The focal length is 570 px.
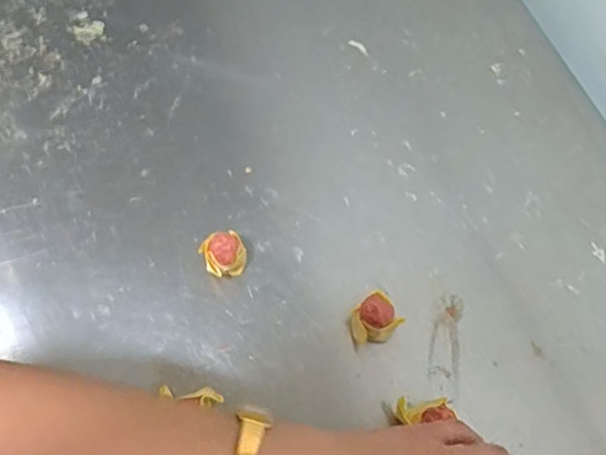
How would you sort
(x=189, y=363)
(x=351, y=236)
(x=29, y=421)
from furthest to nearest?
(x=351, y=236) → (x=189, y=363) → (x=29, y=421)

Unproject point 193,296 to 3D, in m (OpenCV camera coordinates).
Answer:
(-0.092, 0.058, 0.479)

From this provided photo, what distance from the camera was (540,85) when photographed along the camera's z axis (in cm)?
58.7

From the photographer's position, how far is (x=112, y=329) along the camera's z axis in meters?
0.466

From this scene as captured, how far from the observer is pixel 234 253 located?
46.5 centimetres

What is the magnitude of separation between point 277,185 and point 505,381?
25.7cm

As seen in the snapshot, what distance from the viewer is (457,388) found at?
466 mm

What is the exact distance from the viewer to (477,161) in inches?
21.53

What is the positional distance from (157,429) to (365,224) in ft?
0.926

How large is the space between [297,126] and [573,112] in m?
0.276

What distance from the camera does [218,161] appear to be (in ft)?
1.734

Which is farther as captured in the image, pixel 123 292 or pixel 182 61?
pixel 182 61

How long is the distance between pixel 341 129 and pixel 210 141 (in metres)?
0.126

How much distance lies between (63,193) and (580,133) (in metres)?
0.495

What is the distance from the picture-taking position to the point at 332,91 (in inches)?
22.28

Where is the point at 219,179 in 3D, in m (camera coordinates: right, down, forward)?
(-0.077, -0.044, 0.522)

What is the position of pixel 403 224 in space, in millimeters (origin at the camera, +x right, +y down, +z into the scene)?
(90, -3, 516)

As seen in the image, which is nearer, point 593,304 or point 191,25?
point 593,304

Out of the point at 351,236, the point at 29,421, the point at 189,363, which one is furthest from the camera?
the point at 351,236

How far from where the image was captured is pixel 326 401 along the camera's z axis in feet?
1.481

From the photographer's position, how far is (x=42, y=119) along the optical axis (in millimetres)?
536

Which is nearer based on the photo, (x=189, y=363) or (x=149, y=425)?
(x=149, y=425)

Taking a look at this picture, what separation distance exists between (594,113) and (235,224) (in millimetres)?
374
